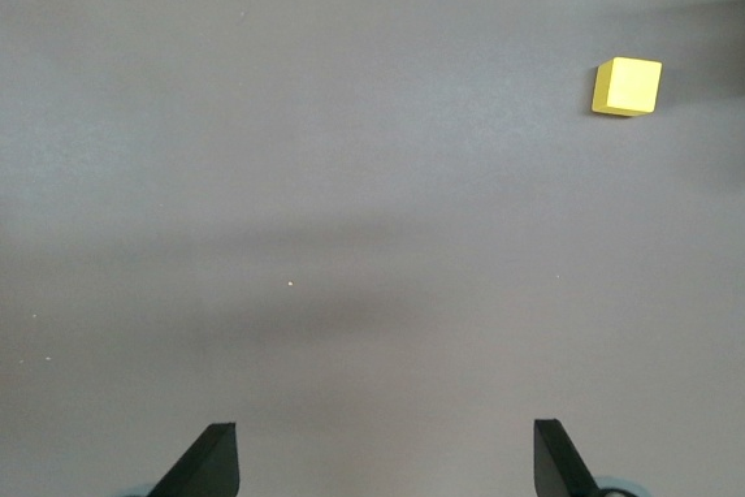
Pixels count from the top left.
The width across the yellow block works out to 6 cm.
